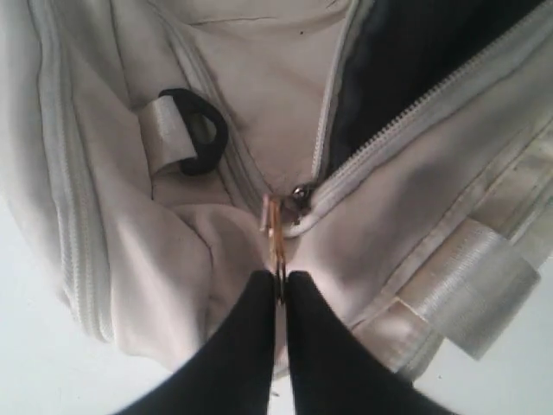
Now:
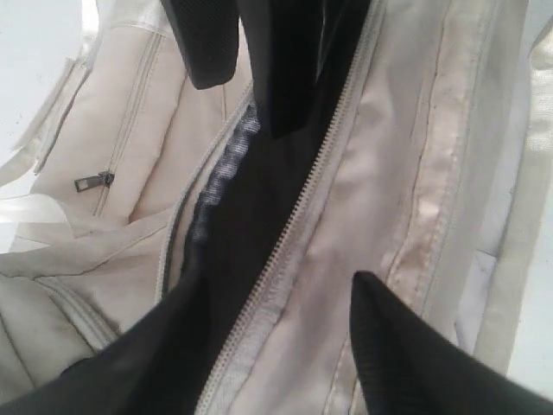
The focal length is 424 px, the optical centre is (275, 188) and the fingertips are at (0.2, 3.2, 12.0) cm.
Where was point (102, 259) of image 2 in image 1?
[200, 20]
